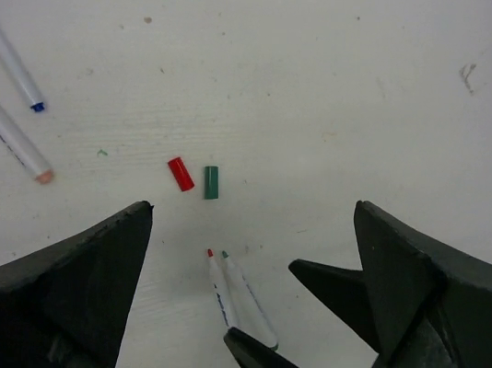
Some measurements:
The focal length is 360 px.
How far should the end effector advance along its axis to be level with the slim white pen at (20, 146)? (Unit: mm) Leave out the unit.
104
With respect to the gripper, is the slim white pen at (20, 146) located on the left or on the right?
left
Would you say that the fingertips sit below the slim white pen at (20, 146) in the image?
yes
